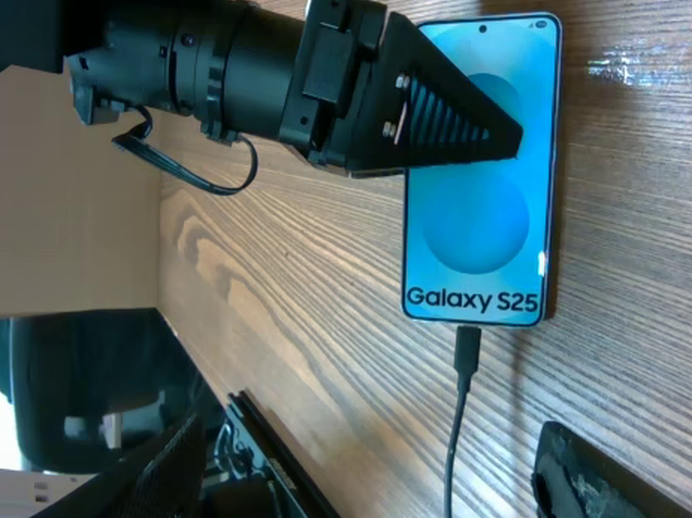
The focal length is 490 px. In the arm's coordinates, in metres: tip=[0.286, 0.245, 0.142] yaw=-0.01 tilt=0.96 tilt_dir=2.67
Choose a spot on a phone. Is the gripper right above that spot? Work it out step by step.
Phone: at (476, 266)
Spot straight below the gripper: (679, 342)
Offset right in the image ≈ -0.081 m
Offset up in the image ≈ 0.026 m
Image right, in the arm's axes = (cos(yaw), sin(yaw)) = (cos(-0.01), sin(-0.01)) = (1.000, -0.010)
Image up, in the arm's axes = (-sin(yaw), cos(yaw)) = (0.010, 1.000)
Move = offset right × image right + offset up × image up = -0.081 × (1.000, -0.010) + 0.026 × (0.010, 1.000) = (-0.081, 0.027) m
Goal = tip + move = (0.286, 0.245) + (-0.081, 0.027) = (0.205, 0.272) m
Distance to move = √((-0.081)² + 0.027²) = 0.085 m
Lined up (within 0.02 m)? 0.085 ≥ 0.02, so no
